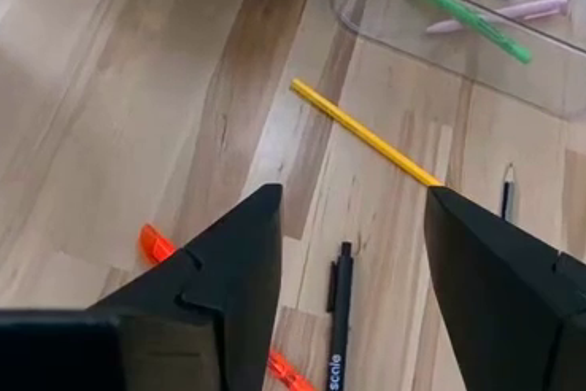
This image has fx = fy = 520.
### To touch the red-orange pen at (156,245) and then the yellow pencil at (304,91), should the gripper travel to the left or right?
Right.

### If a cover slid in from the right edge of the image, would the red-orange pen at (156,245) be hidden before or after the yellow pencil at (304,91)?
After.

